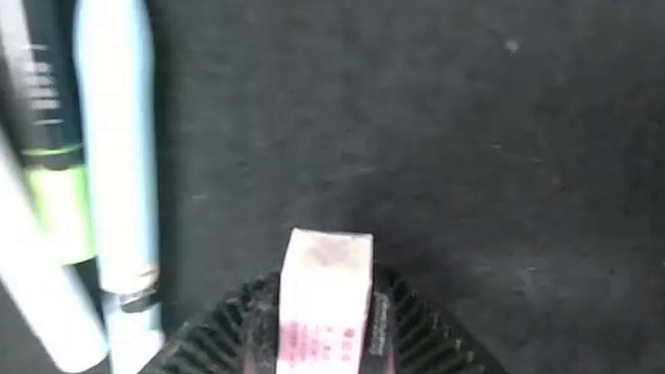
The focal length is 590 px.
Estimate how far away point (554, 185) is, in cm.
12.3
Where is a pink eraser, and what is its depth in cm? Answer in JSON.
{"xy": [327, 268], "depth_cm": 11.6}
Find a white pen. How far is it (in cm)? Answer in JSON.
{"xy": [114, 47], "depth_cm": 11.5}
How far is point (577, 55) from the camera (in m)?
0.11
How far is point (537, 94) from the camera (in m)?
0.11
